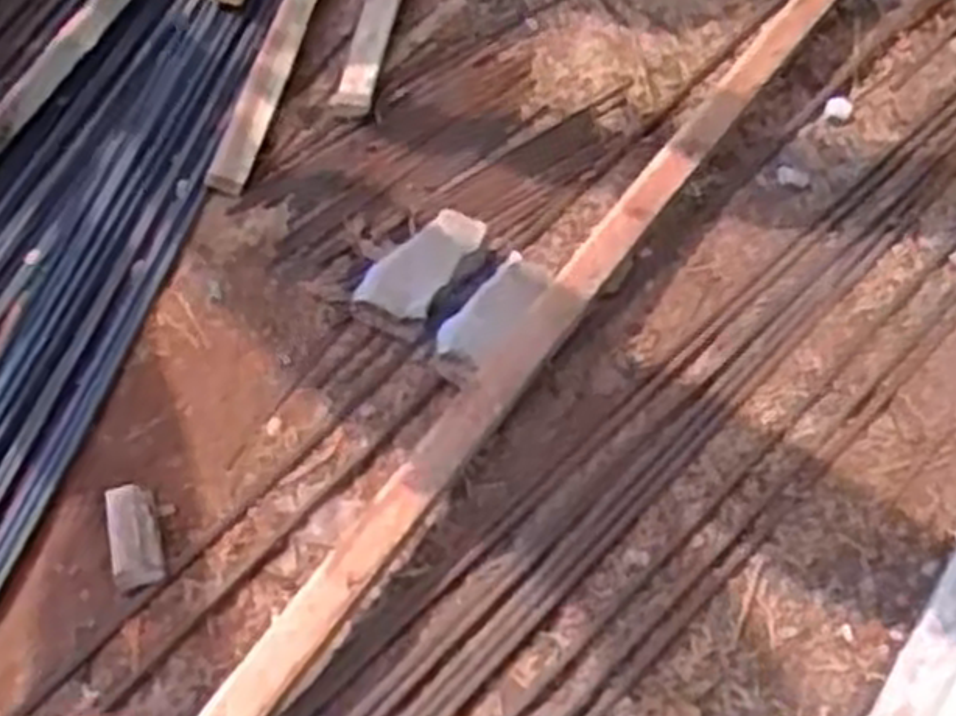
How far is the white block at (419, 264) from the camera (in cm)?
177.2
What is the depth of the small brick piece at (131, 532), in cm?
156.5
